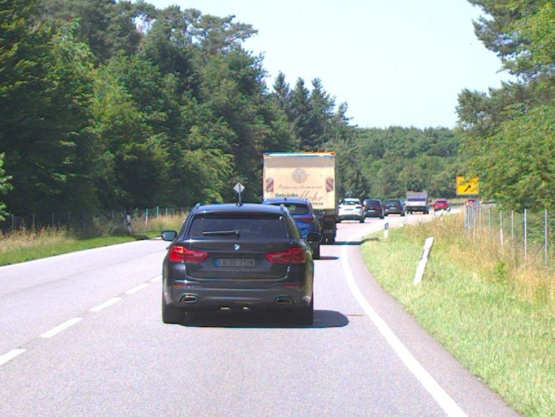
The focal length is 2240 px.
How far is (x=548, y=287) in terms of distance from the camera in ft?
111

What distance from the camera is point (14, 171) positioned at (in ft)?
252

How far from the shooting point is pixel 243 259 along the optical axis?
25865mm

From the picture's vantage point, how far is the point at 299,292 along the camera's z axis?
25.8m

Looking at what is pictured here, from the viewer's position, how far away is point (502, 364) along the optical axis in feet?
66.5

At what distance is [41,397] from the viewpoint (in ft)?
56.2

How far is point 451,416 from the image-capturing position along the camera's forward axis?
1586 centimetres

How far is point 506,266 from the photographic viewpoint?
4076 centimetres

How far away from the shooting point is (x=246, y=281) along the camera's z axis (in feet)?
84.8

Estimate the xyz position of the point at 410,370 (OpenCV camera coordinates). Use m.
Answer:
(1.18, 1.43, 19.92)

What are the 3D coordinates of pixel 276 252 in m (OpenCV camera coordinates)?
(-0.01, 0.51, 26.00)
